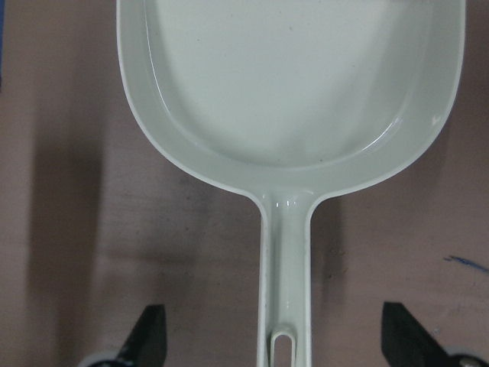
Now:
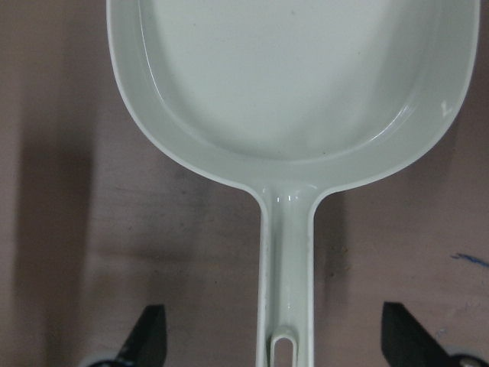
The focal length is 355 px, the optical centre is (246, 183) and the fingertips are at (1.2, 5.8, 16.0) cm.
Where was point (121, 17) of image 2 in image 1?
[130, 35]
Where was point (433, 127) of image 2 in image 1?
[423, 135]
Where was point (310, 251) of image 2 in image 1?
[307, 253]
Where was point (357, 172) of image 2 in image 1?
[352, 178]
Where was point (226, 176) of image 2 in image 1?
[228, 182]
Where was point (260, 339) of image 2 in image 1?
[261, 337]
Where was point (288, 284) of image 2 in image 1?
[287, 284]
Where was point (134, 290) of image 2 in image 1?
[141, 291]
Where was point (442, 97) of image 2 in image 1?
[431, 108]
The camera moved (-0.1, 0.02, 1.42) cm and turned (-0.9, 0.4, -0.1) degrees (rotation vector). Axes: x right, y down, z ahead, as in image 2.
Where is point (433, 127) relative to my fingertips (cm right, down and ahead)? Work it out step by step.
In image 1: (423, 135)
Lens distortion: small
Corrected for the turn = (423, 135) rotated by (0.9, -0.4, 0.1) degrees = (420, 130)
Shift in x = 420 − 433 = -13 px
Pixels from centre = 420 − 246 = 174 px
Depth = (focal length × move right − pixels from centre × move ahead) / shift = (355 × (-0.1) − 174 × 1.42) / (-13) = (-35.5 − 247.08) / (-13) = -282.58 / (-13) = 21.7 cm
Right of the camera = (x − centre x) × depth / focal length = (433 − 246) × 21.7 / 355 = 11.4 cm
Down from the camera = (y − centre y) × depth / focal length = (127 − 183) × 21.7 / 355 = -3.4 cm
From the fingertips = (right, down, depth) − fingertips = (11.4, -3.4, 21.7) − (1.2, 5.8, 16.0) = (10.2, -9.2, 5.7) cm
If I closed now, would that point be between the fingertips? no
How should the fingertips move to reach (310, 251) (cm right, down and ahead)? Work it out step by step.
In image 1: (307, 253)
Lens distortion: small
Corrected for the turn = (307, 253) rotated by (0.9, -0.4, 0.1) degrees = (304, 247)
Shift in x = 304 − 310 = -6 px, too small to triangulate
Depth ≈ 19.4 cm
Right of the camera = (x − centre x) × depth / focal length = (310 − 246) × 19.4 / 355 = 3.5 cm
Down from the camera = (y − centre y) × depth / focal length = (251 − 183) × 19.4 / 355 = 3.7 cm
From the fingertips = (right, down, depth) − fingertips = (3.5, 3.7, 19.4) − (1.2, 5.8, 16.0) = (2.3, -2.1, 3.4) cm
If I closed now, would that point be between the fingertips? no
